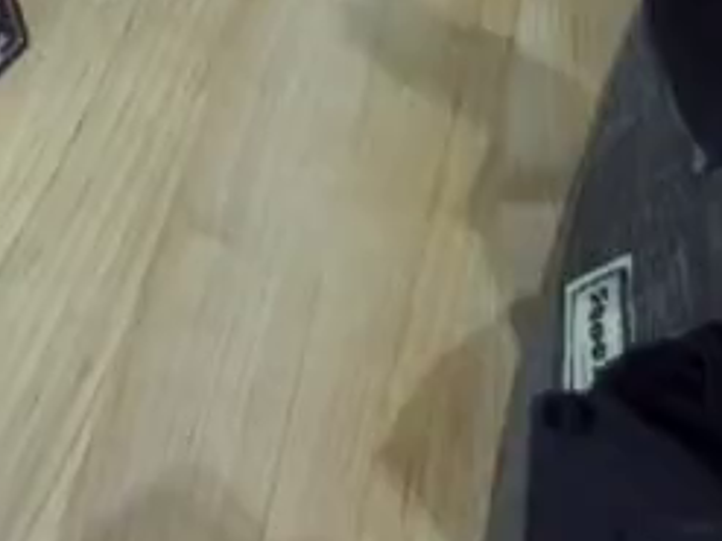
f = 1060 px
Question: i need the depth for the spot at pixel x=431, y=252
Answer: 300 millimeters

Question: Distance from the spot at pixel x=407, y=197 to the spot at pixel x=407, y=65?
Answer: 54 millimeters

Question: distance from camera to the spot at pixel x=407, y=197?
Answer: 311 millimeters

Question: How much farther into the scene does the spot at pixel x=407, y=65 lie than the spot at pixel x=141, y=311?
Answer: 54 millimeters

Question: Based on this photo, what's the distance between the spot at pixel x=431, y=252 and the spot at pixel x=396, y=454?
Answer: 63 millimeters

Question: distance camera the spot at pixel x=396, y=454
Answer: 264 millimeters

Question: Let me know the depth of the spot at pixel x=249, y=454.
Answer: 264 millimeters

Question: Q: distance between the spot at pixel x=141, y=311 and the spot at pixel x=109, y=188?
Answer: 43 millimeters

